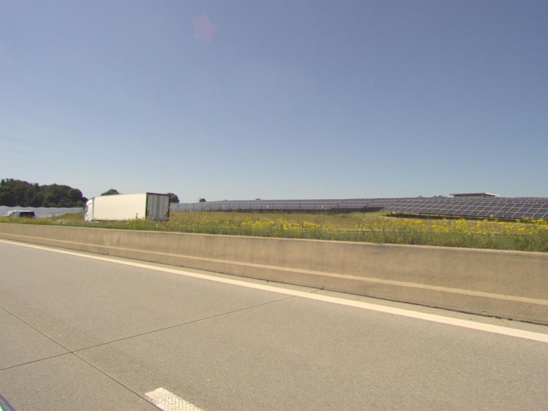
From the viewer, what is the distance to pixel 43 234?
19.9m

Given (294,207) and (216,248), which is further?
(294,207)

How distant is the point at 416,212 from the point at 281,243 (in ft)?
170

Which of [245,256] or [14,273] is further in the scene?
[14,273]

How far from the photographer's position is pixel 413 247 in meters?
6.19

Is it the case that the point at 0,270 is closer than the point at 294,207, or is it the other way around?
the point at 0,270

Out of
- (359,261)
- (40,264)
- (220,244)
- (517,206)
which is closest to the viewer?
(359,261)

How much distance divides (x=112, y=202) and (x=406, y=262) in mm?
46024

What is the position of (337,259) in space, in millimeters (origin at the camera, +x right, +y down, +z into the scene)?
(1200, 989, 7277)

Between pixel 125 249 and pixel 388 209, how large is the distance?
52427 mm

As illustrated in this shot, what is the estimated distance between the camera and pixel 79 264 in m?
12.2

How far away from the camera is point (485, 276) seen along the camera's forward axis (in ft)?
17.5

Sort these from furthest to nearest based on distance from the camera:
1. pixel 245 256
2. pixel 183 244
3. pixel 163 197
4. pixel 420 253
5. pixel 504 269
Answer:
pixel 163 197
pixel 183 244
pixel 245 256
pixel 420 253
pixel 504 269

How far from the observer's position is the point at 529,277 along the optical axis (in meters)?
4.93

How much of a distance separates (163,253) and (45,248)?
10.1 metres

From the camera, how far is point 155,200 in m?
40.1

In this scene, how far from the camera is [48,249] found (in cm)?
1796

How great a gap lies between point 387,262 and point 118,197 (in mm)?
44123

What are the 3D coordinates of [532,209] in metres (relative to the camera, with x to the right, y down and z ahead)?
(32.39, 0.45, 46.70)

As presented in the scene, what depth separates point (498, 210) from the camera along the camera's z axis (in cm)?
4877

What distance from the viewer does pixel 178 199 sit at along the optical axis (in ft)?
137

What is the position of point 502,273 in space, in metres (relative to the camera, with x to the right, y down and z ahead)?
(3.17, 0.92, 5.20)

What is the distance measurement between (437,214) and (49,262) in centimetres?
4993
